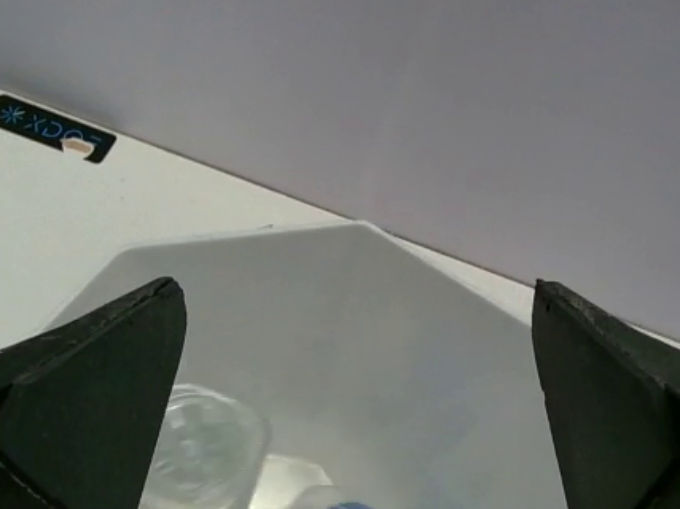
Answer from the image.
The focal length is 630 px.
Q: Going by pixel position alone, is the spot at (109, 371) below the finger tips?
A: yes
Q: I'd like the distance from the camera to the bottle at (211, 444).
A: 32.4 centimeters
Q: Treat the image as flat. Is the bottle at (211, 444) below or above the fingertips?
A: below
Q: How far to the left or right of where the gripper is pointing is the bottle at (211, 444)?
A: 8.2 centimeters to the left
